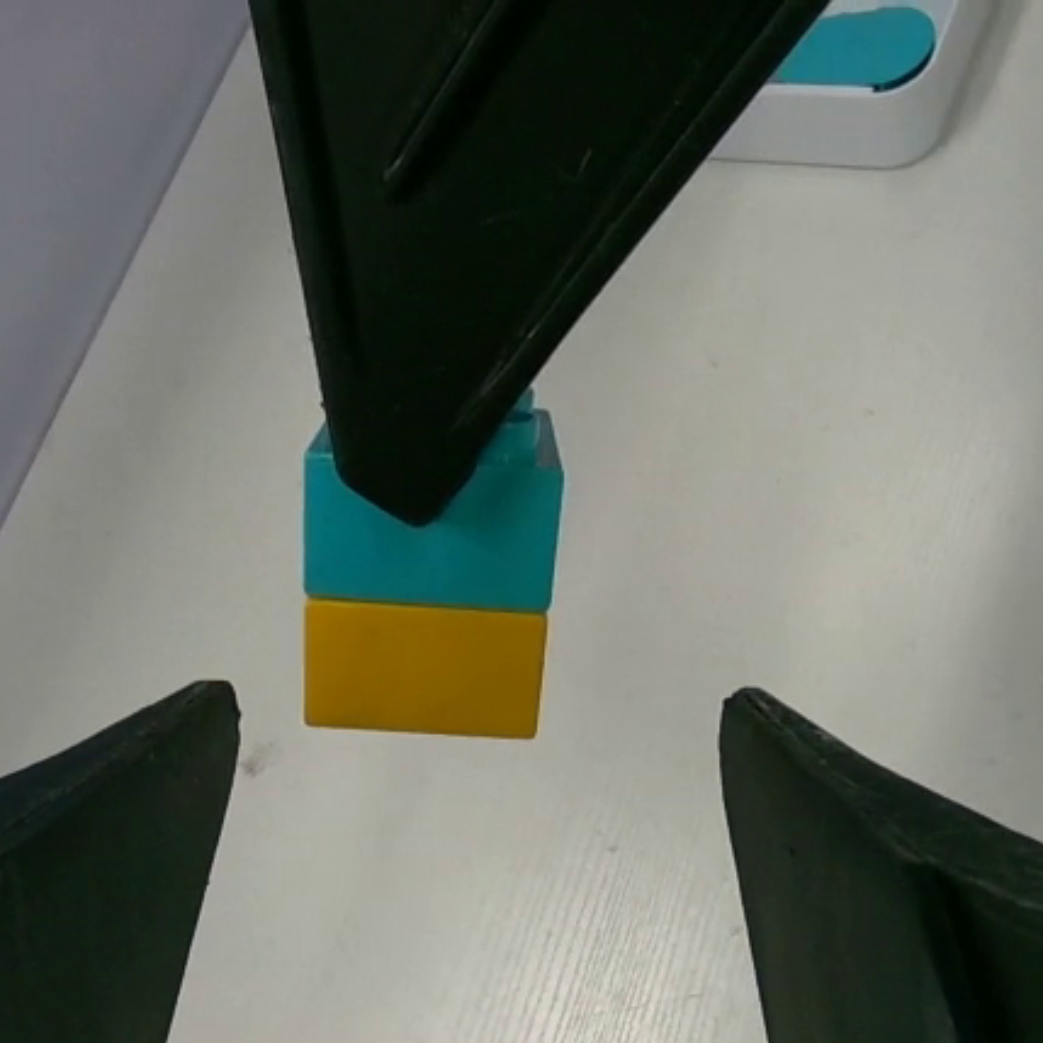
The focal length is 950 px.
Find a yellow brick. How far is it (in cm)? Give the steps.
Location: (387, 667)
Opposite edges: (308, 662), (541, 677)
Apparent size = sqrt((541 - 308)**2 + (677 - 662)**2) = 233 px
Actual size ~ 3.0 cm
Distance = focal length * actual size / apparent size = 950 * 3.0 / 233 = 12.2 cm
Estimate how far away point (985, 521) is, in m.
0.334
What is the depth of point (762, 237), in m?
0.411
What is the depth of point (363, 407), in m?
0.106
